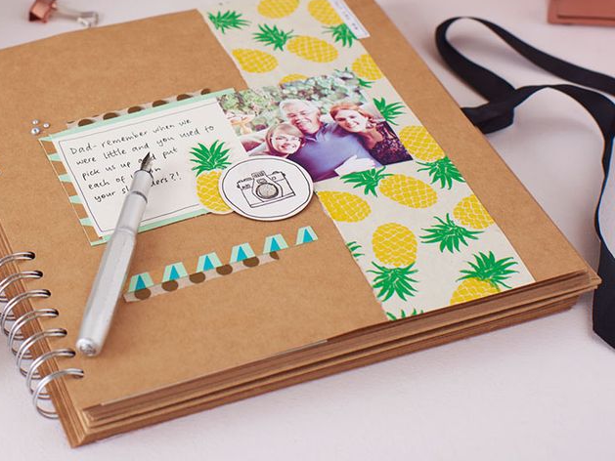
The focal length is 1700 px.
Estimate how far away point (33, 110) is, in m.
0.834
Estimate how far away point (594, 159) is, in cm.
86.6
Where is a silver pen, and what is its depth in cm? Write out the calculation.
Position in the image: (114, 264)
Endpoints: (85, 354), (150, 154)
Apparent size = sqrt((150 - 85)^2 + (354 - 154)^2) = 210 px
True size: about 9.2 cm
Depth = focal length * true size / apparent size = 1700 * 9.2 / 210 = 74.5 cm
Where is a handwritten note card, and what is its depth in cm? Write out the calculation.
Position in the image: (125, 151)
Endpoints: (66, 185), (233, 132)
Apparent size = sqrt((233 - 66)^2 + (185 - 132)^2) = 175 px
True size: about 8.3 cm
Depth = focal length * true size / apparent size = 1700 * 8.3 / 175 = 80.6 cm
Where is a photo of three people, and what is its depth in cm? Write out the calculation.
Position in the image: (315, 126)
Endpoints: (221, 104), (411, 157)
Apparent size = sqrt((411 - 221)^2 + (157 - 104)^2) = 197 px
True size: about 9.6 cm
Depth = focal length * true size / apparent size = 1700 * 9.6 / 197 = 82.8 cm
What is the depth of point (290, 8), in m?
0.914
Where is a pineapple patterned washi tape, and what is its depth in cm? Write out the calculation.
Position in the image: (391, 199)
Endpoints: (259, 0), (473, 296)
Apparent size = sqrt((473 - 259)^2 + (296 - 0)^2) = 365 px
True size: about 17.2 cm
Depth = focal length * true size / apparent size = 1700 * 17.2 / 365 = 80.1 cm
